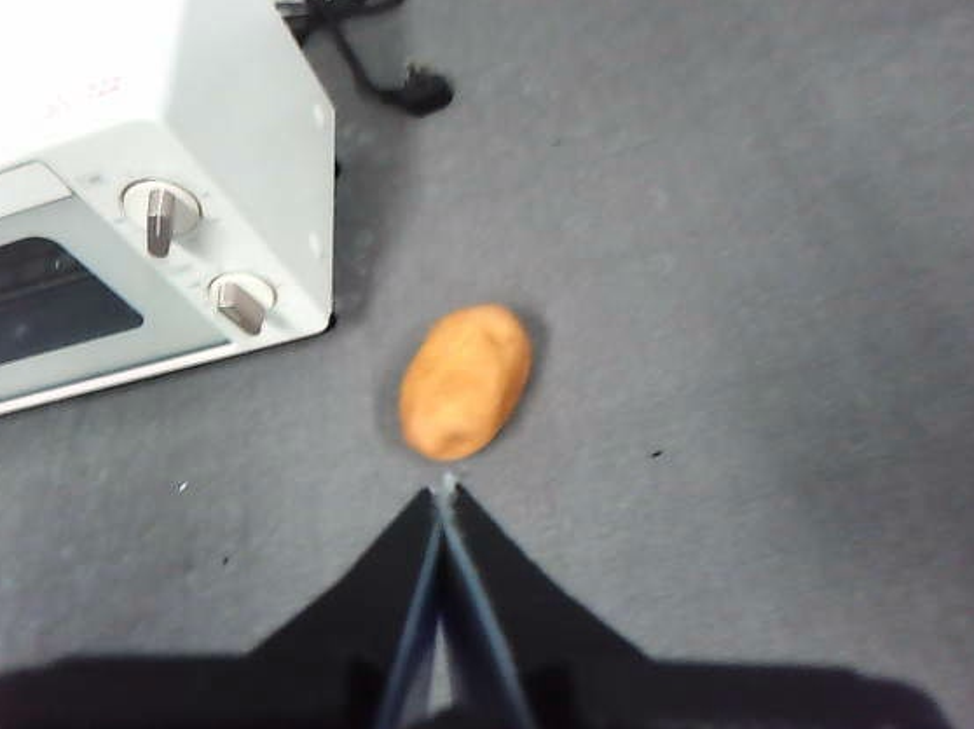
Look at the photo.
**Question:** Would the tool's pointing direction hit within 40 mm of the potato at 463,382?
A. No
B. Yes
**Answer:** A

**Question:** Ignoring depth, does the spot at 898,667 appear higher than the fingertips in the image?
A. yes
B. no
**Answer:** B

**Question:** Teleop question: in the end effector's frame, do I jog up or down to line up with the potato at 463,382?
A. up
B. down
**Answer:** B

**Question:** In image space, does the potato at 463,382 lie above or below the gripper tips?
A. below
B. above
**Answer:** B

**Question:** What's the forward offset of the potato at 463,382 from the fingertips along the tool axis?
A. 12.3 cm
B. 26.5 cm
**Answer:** B

